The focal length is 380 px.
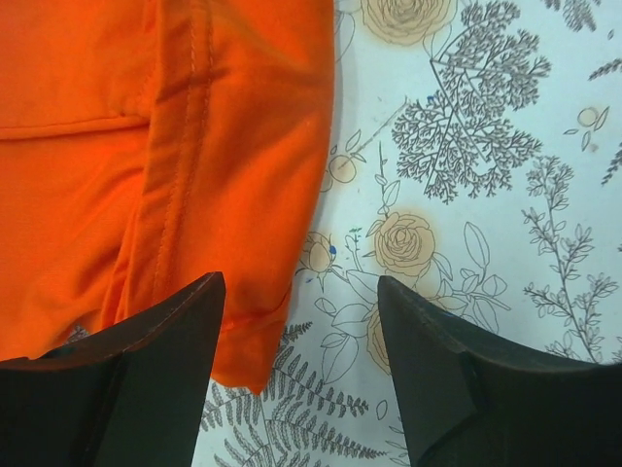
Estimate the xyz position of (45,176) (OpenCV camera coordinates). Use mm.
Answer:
(-125, -29, 182)

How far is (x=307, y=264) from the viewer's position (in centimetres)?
17.4

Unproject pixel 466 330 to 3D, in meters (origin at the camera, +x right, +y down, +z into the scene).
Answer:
(0.039, 0.022, 0.090)

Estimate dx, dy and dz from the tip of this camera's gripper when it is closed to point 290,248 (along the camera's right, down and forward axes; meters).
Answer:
(-0.004, -0.013, 0.011)

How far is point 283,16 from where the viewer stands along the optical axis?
0.146 metres

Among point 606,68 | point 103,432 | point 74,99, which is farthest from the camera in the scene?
point 74,99

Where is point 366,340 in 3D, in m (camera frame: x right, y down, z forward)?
(0.028, 0.046, 0.171)

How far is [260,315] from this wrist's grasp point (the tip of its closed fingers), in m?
0.029

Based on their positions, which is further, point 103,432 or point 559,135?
point 559,135

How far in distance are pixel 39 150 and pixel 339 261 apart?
0.501 ft

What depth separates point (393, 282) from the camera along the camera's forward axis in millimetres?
133

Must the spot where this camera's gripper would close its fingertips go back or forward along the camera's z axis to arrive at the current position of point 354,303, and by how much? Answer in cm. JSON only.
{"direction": "forward", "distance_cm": 2.2}

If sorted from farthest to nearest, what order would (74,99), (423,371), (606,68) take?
(74,99) → (606,68) → (423,371)

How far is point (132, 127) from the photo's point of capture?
0.171 meters

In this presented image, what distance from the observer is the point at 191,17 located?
139mm

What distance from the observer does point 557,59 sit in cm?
15.6

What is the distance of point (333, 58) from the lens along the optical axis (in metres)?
0.160

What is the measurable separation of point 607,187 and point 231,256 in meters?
0.157

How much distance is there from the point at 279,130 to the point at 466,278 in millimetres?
101

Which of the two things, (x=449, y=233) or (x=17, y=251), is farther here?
(x=17, y=251)

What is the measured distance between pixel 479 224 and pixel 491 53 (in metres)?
0.072

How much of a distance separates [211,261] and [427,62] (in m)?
0.125

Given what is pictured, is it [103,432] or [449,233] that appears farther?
[449,233]

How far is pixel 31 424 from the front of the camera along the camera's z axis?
0.051 m

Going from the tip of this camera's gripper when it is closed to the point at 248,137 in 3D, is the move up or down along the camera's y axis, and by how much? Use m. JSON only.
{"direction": "up", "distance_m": 0.057}

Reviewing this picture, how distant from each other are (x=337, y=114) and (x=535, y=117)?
3.26 inches

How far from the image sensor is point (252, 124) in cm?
14.8
